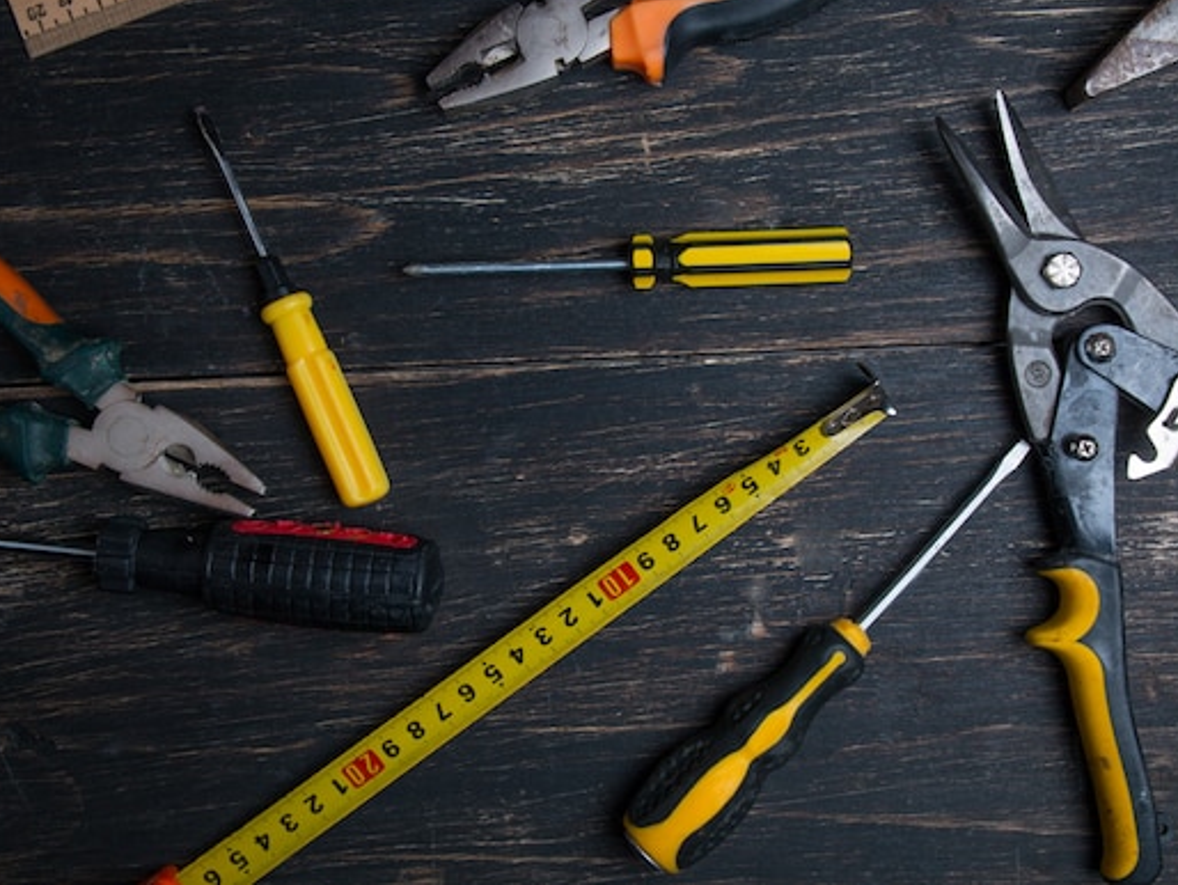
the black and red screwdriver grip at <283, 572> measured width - 3 centimeters
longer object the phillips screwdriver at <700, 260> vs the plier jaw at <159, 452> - the phillips screwdriver
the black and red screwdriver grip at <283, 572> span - 11 centimeters
